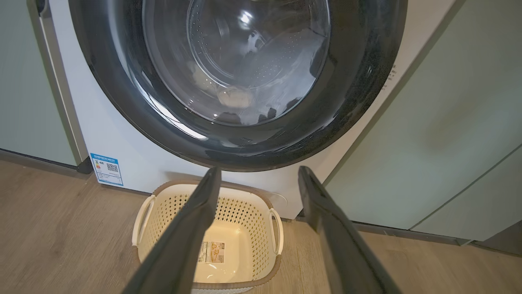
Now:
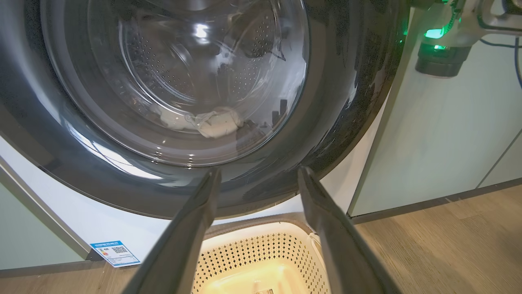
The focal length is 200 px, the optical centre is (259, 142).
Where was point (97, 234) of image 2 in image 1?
[101, 146]
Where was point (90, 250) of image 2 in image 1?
[85, 159]
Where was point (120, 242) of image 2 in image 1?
[116, 161]
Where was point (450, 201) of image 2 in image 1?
[386, 233]
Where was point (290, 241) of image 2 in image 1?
[253, 211]
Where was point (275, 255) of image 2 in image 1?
[236, 220]
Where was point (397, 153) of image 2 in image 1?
[357, 174]
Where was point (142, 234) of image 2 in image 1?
[139, 161]
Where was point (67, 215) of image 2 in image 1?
[87, 121]
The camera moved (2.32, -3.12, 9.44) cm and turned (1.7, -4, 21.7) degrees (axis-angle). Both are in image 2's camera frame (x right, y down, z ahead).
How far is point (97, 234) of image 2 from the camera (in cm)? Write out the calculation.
Same point in image 1: (101, 146)
Lens distortion: too large to triangulate
Depth by eye ≈ 40.4 cm
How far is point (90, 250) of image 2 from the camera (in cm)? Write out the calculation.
Same point in image 1: (85, 159)
Lens distortion: too large to triangulate
Depth by eye ≈ 44.8 cm
